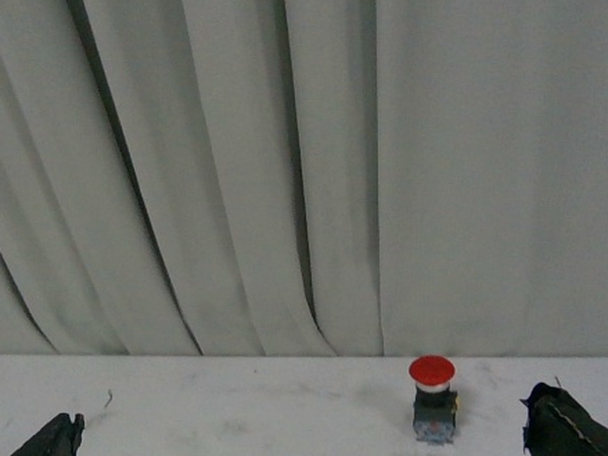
Laterally, the red-capped button lies away from the gripper tips by 16 centimetres right.
The red-capped button has a depth from the camera of 48 centimetres.
